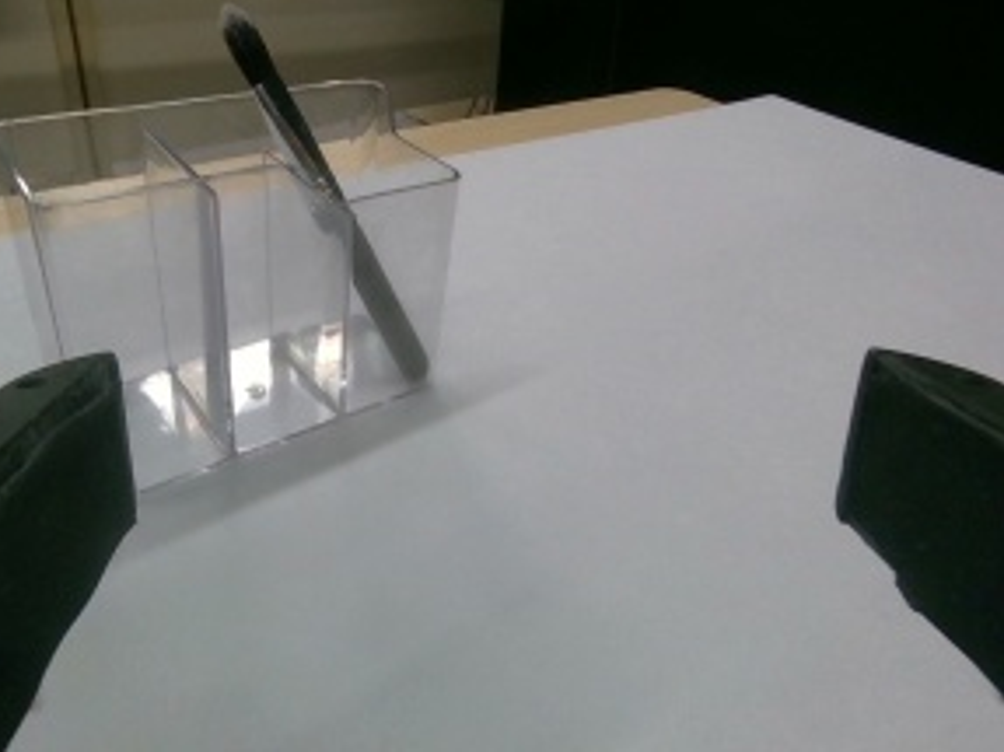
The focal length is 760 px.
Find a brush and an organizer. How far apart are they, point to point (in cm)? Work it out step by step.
Brush: pixel (243, 36), depth ≈ 23.2 cm
Organizer: pixel (190, 260), depth ≈ 20.1 cm
Difference across the image ≈ 7.2 cm
Depth difference = 23.2 - 20.1 = 3.1 cm
Distance = sqrt(difference across the image^2 + depth difference^2) = sqrt(7.2^2 + 3.1^2) = 7.8 cm
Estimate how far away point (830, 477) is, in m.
0.265
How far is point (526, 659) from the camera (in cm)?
19.8
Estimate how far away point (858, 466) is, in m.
0.081
